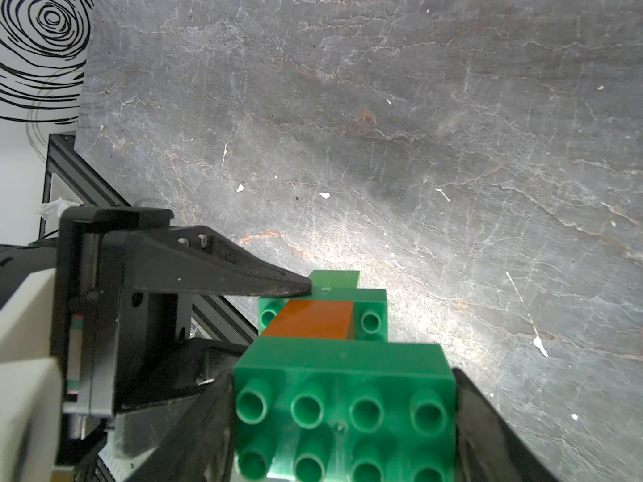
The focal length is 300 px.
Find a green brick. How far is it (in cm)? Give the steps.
Pixel: (345, 408)
Opposite edges: (237, 409), (454, 411)
Apparent size = √((454 − 237)² + (411 − 409)²) = 217 px
Actual size ≈ 6.0 cm
Distance from the camera = focal length × actual size ÷ apparent size = 300 × 6.0 ÷ 217 = 8.3 cm
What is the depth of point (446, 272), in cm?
26.5
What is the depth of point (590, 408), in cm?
22.9
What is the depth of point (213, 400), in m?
0.08
